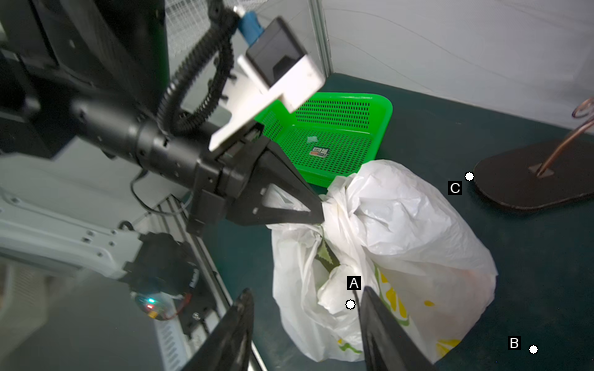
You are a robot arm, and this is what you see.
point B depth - 27.1 cm
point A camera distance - 16.8 cm
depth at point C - 44.0 cm
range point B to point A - 30.2 cm
